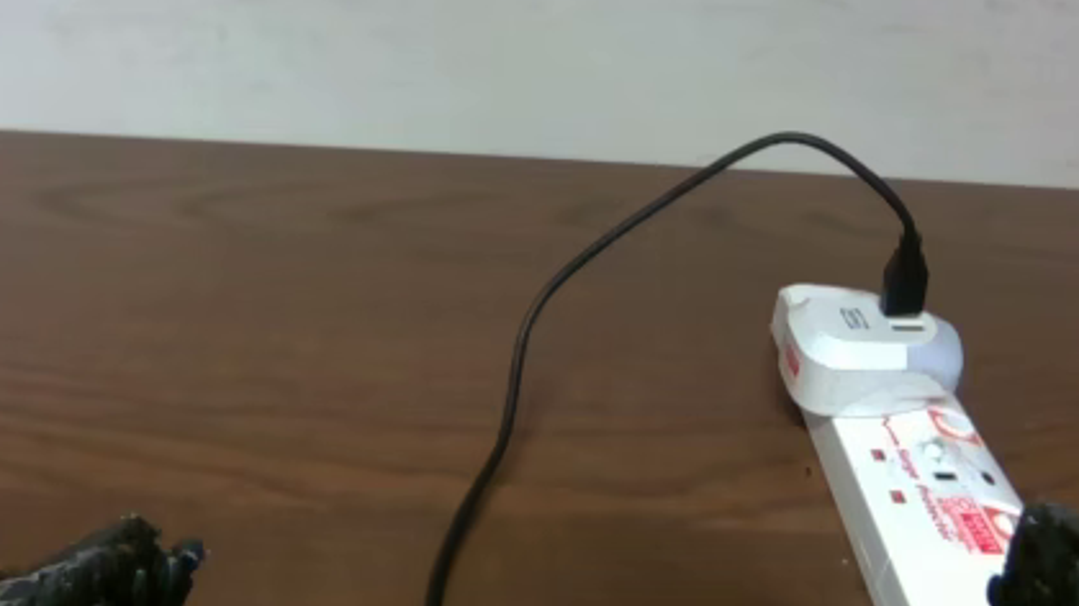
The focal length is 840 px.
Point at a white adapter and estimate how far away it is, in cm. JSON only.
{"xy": [928, 507], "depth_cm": 30.3}
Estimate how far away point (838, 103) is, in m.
0.597
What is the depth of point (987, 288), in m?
0.489
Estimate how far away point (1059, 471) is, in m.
0.359
